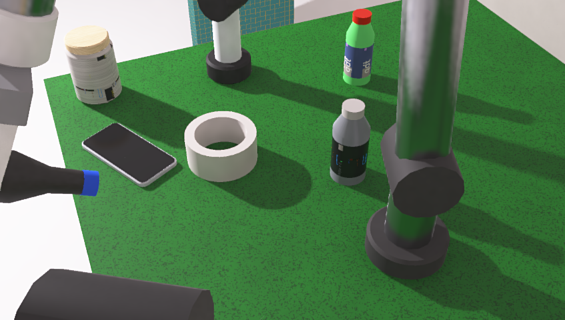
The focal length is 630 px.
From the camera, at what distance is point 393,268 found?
765mm

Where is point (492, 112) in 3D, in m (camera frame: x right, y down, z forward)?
(0.341, -0.077, 1.026)

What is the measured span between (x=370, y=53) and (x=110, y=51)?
0.42 m

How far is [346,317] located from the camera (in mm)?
736

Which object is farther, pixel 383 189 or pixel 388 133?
pixel 383 189

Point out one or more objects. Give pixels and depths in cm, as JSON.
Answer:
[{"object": "phone", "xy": [129, 154], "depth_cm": 94.0}, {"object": "bottle", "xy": [359, 49], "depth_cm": 103.4}, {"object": "jar", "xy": [92, 65], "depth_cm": 98.9}]

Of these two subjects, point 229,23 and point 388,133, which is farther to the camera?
point 229,23

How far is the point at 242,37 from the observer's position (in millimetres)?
1204

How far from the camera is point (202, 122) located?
93.3 centimetres

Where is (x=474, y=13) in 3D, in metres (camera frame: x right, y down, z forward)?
(0.386, -0.295, 1.269)

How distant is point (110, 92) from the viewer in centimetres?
103.5

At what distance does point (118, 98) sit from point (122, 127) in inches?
3.62

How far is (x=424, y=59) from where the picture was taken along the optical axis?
58.9cm

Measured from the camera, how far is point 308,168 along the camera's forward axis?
3.042 ft

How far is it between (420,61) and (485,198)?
35.8 centimetres

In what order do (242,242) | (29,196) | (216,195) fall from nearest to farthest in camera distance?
(29,196), (242,242), (216,195)

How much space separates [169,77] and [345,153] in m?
0.40

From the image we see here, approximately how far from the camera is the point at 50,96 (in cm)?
106.3
